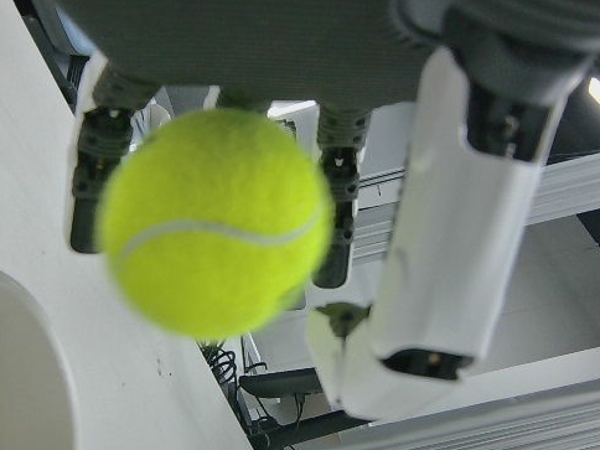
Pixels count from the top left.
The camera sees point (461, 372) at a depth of 0.095 metres.
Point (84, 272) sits 0.470 metres from the camera.
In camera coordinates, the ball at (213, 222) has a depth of 0.117 metres.
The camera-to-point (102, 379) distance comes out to 0.453 metres.
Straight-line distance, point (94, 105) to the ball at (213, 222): 0.057 metres.
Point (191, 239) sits 0.118 metres from the camera.
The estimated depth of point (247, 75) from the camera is 0.098 metres.
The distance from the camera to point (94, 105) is 0.150 metres.
